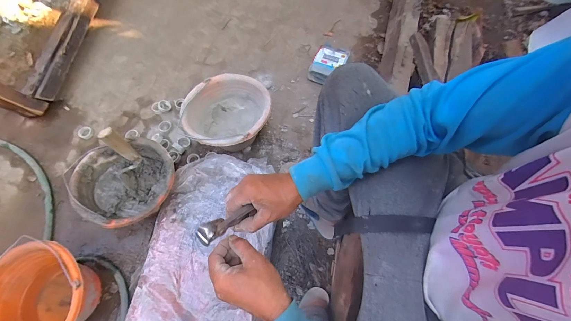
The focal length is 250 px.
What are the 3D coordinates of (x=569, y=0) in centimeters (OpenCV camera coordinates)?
(111.8, -63.0, 100.4)

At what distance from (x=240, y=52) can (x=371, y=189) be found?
0.87 m

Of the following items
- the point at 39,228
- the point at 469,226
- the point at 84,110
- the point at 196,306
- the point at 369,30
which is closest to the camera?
the point at 469,226

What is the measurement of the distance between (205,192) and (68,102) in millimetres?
669

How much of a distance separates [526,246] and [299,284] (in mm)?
583

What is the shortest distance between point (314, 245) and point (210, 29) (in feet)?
3.25

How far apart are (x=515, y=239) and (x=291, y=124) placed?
0.73 metres

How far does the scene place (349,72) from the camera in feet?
1.42

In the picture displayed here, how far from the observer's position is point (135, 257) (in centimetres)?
75.9

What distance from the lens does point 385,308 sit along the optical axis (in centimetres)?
36.0

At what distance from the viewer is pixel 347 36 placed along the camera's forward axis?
1.07 meters

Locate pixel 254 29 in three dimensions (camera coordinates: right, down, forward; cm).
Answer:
(-13.8, -57.7, 112.4)

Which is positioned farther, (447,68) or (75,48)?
(75,48)

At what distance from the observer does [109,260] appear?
29.44 inches

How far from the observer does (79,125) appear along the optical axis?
90.0cm

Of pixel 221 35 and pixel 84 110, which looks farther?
pixel 221 35

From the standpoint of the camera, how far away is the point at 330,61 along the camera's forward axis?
0.96 meters

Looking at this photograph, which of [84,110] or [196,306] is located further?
[84,110]

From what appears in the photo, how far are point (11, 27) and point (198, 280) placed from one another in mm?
1383

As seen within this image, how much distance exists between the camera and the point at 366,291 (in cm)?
38.1

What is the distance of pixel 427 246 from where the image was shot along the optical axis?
1.304 ft

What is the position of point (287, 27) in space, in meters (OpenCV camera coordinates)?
(0.007, -0.585, 1.116)

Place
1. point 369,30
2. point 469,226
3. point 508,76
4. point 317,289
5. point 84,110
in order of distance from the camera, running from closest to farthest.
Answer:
1. point 508,76
2. point 469,226
3. point 317,289
4. point 84,110
5. point 369,30
